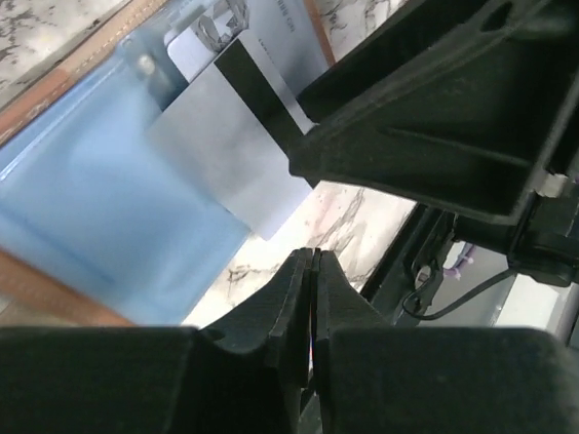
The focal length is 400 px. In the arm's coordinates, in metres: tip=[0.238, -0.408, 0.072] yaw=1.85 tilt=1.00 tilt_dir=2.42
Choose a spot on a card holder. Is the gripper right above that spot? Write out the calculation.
Card holder: pixel (99, 212)
Where the gripper would land: (227, 224)
Gap right in the picture ≈ -0.052 m
Gap up in the picture ≈ 0.023 m
Picture right, in the arm's axes = (cos(yaw), sin(yaw)) = (cos(1.85), sin(1.85)) = (-0.276, 0.961)
Picture up, in the arm's axes = (-sin(yaw), cos(yaw)) = (-0.961, -0.276)
Move = gap right · picture right + gap up · picture up = -0.052 · (-0.276, 0.961) + 0.023 · (-0.961, -0.276) = (-0.008, -0.056) m
Goal = tip + move = (0.238, -0.408) + (-0.008, -0.056) = (0.230, -0.464) m
Length of the move = √((-0.008)² + (-0.056)²) = 0.057 m
Lined up (within 0.02 m)? 0.057 ≥ 0.02, so no
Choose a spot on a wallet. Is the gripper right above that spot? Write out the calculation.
Wallet: pixel (119, 233)
Where the gripper would land: (227, 224)
Gap right in the picture ≈ -0.046 m
Gap up in the picture ≈ 0.013 m, after correcting for the viewing angle (in raw pixels, the point is below the landing spot)
Picture right, in the arm's axes = (cos(yaw), sin(yaw)) = (cos(1.85), sin(1.85)) = (-0.276, 0.961)
Picture up, in the arm's axes = (-sin(yaw), cos(yaw)) = (-0.961, -0.276)
Move = gap right · picture right + gap up · picture up = -0.046 · (-0.276, 0.961) + 0.013 · (-0.961, -0.276) = (0.000, -0.048) m
Goal = tip + move = (0.238, -0.408) + (0.000, -0.048) = (0.238, -0.456) m
Length of the move = √(0.000² + (-0.048)²) = 0.048 m
Lined up (within 0.02 m)? 0.048 ≥ 0.02, so no
